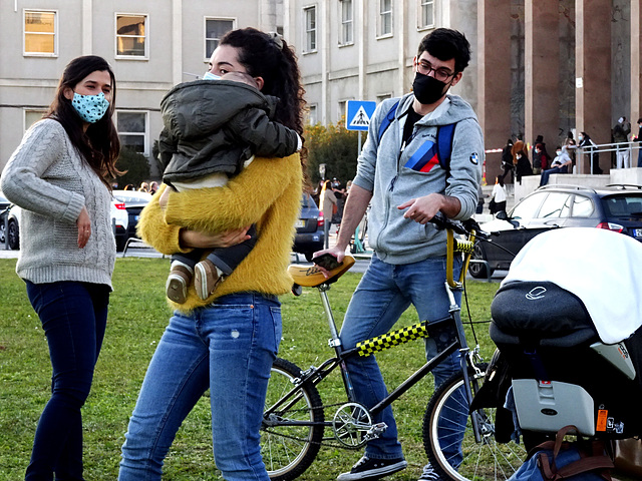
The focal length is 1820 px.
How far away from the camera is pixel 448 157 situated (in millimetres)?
8411

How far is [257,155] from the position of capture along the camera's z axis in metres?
5.83

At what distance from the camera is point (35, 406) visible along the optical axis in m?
12.1

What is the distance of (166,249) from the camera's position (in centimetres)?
596

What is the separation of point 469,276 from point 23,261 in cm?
2421

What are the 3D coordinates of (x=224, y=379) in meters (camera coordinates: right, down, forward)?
(-0.30, 0.44, 5.72)

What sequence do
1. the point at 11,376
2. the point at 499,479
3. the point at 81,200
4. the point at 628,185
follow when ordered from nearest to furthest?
the point at 81,200 → the point at 499,479 → the point at 11,376 → the point at 628,185

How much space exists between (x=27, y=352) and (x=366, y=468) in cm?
768

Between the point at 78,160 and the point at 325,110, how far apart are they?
6634 cm

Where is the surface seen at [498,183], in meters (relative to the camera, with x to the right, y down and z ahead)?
(4.84, -1.55, 49.79)

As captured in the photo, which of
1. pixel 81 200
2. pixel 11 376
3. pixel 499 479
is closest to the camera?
pixel 81 200

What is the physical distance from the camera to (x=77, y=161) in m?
7.71

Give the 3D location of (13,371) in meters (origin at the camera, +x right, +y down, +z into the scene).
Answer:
(-2.43, 1.03, 14.40)

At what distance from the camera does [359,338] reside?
28.7ft

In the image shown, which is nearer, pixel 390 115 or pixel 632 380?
pixel 632 380

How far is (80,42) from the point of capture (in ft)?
256

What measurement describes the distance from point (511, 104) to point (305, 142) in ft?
199

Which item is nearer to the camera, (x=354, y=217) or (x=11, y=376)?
(x=354, y=217)

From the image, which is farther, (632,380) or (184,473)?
(184,473)

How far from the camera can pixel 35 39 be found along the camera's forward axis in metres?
77.6

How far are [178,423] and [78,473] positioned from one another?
2.14 metres

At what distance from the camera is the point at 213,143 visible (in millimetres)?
5622

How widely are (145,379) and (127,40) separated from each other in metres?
74.1
